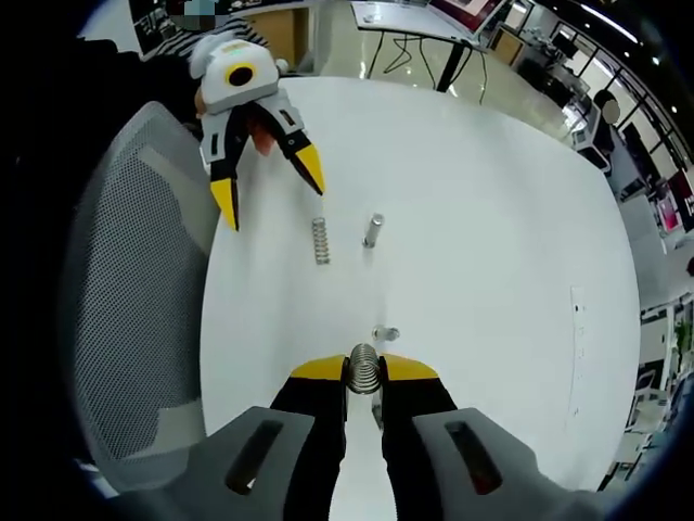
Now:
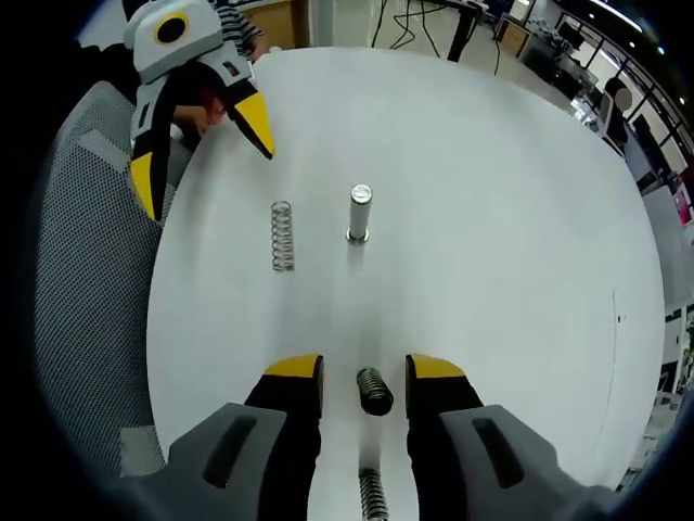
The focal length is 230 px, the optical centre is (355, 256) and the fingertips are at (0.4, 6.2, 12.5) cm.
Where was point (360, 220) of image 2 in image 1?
[374, 233]
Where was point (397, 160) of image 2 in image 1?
[399, 186]
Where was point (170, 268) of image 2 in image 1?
[225, 276]
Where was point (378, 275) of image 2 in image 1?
[386, 282]
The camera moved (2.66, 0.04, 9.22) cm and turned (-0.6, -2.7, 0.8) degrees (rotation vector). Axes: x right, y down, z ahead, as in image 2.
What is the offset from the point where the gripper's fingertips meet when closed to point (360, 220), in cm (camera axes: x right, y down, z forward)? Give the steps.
Same point in image 1: (374, 233)
Lens distortion: small
With the camera's turn undone = (374, 233) rotated by (0.6, 2.7, -0.8) degrees = (385, 230)
Parallax in x = 385 − 360 = 25 px
Pixels from centre = 385 − 355 = 30 px
Depth = (focal length × move right − pixels from centre × move ahead) / parallax = (230 × 2.66 − 30 × 9.22) / 25 = (611.8 − 276.6) / 25 = 335.2 / 25 = 13.4 cm
Right of the camera = (x − centre x) × depth / focal length = (360 − 355) × 13.4 / 230 = 0.3 cm
Down from the camera = (y − centre y) × depth / focal length = (220 − 256) × 13.4 / 230 = -2.1 cm
From the fingertips = (right, down, depth) − fingertips = (0.3, -2.1, 13.4) − (0.4, 6.2, 12.5) = (-0.1, -8.3, 0.9) cm
Between the fingers? no
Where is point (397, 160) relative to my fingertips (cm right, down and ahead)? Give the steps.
Same point in image 1: (399, 186)
Lens distortion: too large to triangulate
Depth by eye ≈ 20.2 cm
Right of the camera ≈ 3.9 cm
Down from the camera ≈ -9.2 cm
From the fingertips = (right, down, depth) − fingertips = (3.9, -9.2, 20.2) − (0.4, 6.2, 12.5) = (3.5, -15.4, 7.7) cm
Between the fingers? no
